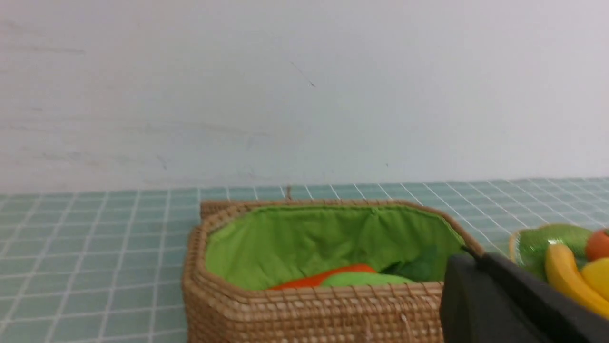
Please identify which of pixel (262, 299) and pixel (243, 263) is nearest the camera.
pixel (262, 299)
Which sits closer to the camera, pixel (381, 254) or pixel (3, 88), in this frame?
pixel (381, 254)
Could you tell me how far apart pixel (3, 88) and pixel (241, 233) really are?
391 mm
What's the camera's distance to pixel (426, 216)?
454 mm
Does the camera see pixel (475, 315) at a greater distance than pixel (241, 233)? Answer yes or no.
no
How far off is pixel (243, 263) from pixel (262, 299)?
139 mm
